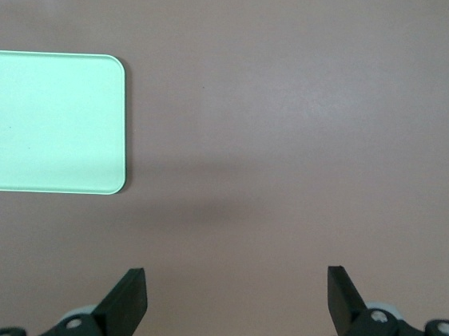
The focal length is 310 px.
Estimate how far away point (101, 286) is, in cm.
62.6
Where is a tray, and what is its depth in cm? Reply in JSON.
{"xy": [62, 128], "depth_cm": 59.1}
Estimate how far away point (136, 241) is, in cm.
61.7
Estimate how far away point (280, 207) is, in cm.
61.1
